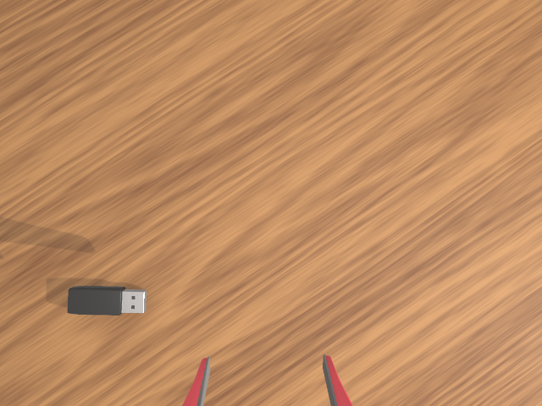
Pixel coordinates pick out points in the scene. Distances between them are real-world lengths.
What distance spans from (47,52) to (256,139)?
0.12 meters

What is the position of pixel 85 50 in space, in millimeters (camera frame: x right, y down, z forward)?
(-104, -86, 179)

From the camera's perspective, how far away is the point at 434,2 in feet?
0.63

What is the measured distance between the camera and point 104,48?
7.07 inches

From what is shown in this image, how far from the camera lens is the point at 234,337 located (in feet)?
0.61

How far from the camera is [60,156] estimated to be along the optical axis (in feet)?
0.59

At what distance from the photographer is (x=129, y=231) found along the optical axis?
0.597ft

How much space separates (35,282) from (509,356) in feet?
0.94

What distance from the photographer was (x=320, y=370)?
19.1cm

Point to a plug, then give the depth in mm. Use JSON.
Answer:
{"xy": [105, 300], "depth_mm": 175}

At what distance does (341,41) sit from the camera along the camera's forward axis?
7.43 inches

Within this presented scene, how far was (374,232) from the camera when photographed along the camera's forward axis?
192mm

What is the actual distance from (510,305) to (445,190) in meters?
0.08

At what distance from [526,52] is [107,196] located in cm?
26.6

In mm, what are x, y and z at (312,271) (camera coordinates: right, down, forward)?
(24, 41, 190)
